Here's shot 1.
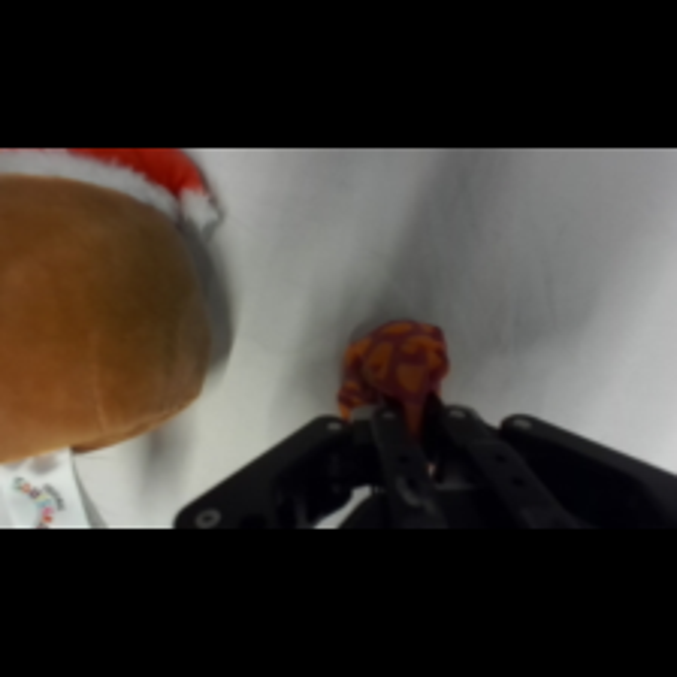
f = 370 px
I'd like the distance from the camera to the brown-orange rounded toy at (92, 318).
10.6 centimeters
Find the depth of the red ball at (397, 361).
14.3 centimeters
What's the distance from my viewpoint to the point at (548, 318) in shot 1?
17.7 centimeters
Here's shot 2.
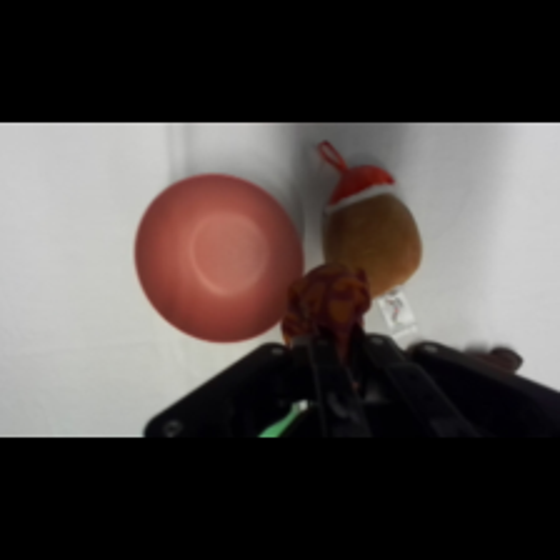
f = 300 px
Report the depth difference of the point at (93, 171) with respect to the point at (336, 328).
21.7 centimeters
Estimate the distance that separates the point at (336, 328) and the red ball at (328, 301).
1.4 centimeters
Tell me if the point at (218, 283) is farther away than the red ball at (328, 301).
Yes
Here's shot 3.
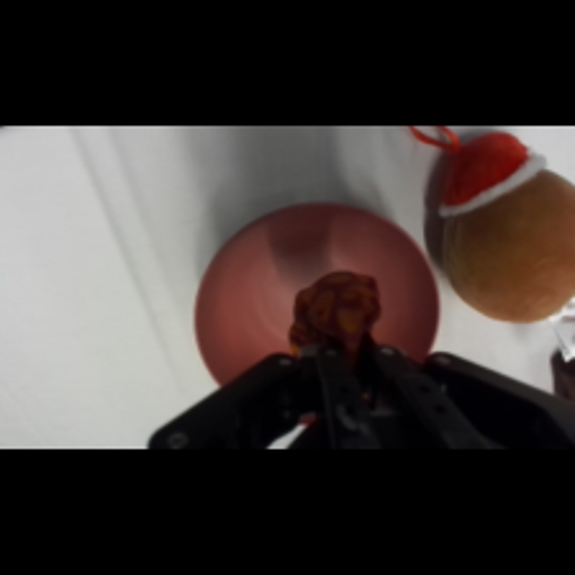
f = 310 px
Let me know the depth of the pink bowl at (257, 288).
27.2 centimeters
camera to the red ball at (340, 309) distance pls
14.1 centimeters
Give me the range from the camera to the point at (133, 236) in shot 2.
36.9 centimeters
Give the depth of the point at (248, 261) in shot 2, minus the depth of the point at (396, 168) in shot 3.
12.2 centimeters
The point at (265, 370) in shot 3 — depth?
10.9 centimeters
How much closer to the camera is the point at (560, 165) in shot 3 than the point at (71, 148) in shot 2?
10.3 centimeters
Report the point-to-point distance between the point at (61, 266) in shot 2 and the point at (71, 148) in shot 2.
14.5 centimeters
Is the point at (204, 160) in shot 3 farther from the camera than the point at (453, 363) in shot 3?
Yes
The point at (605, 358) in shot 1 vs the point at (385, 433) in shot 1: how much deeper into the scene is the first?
7.7 centimeters
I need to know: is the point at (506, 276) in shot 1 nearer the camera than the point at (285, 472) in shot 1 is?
No
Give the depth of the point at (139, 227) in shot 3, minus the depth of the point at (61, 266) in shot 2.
-13.1 centimeters
